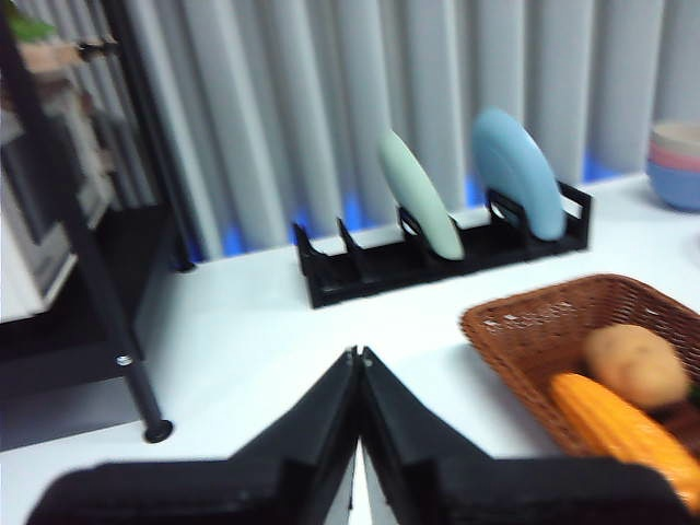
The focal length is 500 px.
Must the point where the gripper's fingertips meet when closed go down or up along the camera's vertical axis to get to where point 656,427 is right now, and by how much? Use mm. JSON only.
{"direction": "down", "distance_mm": 83}

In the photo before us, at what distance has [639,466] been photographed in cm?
5.6

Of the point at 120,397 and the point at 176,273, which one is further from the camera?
the point at 176,273

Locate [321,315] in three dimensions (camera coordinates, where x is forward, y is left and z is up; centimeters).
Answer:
(62.6, 4.7, -6.6)

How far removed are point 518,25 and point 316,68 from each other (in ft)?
1.073

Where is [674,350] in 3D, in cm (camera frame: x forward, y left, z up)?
(41.4, -26.2, -7.2)

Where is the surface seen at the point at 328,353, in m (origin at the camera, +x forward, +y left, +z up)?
(0.554, 0.033, -0.101)

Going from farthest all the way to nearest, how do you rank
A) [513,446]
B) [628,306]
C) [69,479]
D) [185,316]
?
[185,316], [628,306], [513,446], [69,479]

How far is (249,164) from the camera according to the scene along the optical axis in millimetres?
776

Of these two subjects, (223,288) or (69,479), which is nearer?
(69,479)

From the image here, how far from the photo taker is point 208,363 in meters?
0.561

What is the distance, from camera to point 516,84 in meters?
0.826

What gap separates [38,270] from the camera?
422 mm

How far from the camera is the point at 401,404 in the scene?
0.096m

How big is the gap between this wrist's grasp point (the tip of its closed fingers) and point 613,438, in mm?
288

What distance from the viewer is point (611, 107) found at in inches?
36.13

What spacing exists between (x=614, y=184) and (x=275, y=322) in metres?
0.687

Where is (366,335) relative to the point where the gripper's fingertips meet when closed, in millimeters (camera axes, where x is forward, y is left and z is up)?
(456, -9, -54)

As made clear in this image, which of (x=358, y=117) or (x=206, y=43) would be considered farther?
(x=358, y=117)

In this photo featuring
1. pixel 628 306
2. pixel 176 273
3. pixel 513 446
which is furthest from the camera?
pixel 176 273

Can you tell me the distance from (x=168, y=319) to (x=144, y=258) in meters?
0.120

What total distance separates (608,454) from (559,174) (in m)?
0.708

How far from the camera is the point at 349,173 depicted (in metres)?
0.857

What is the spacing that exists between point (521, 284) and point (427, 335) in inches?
6.39

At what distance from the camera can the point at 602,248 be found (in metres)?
0.708

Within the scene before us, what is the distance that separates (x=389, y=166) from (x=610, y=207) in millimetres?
434

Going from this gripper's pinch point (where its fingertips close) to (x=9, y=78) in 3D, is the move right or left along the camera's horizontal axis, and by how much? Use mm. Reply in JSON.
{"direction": "left", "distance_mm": 224}
